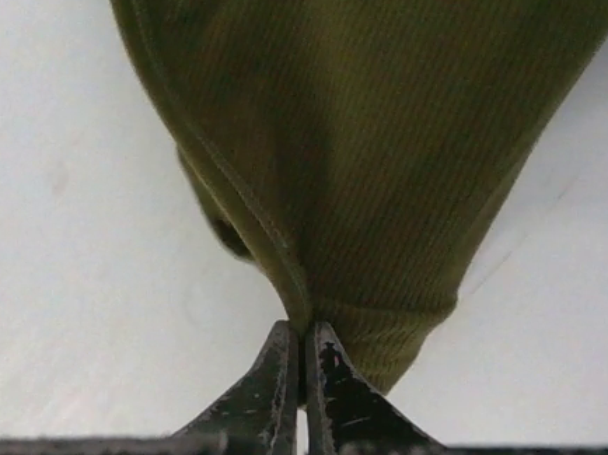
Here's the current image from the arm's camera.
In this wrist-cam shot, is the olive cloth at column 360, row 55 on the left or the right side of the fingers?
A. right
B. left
A

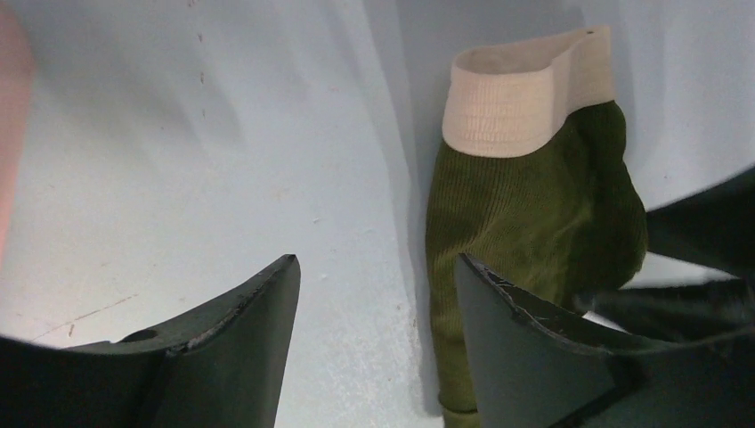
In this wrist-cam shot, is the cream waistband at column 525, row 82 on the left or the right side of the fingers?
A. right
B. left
A

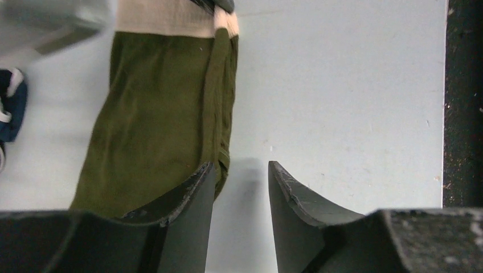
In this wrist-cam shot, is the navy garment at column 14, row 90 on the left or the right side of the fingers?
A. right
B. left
B

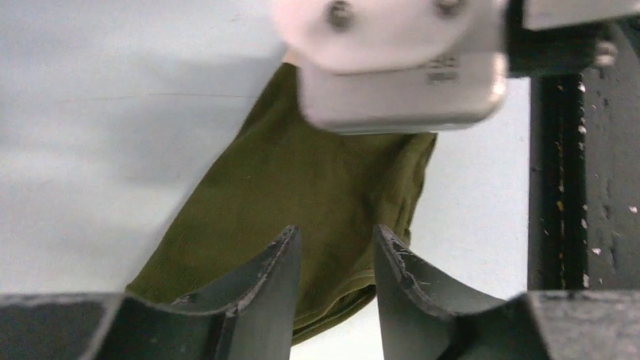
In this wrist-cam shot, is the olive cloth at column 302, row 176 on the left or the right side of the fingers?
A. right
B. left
B

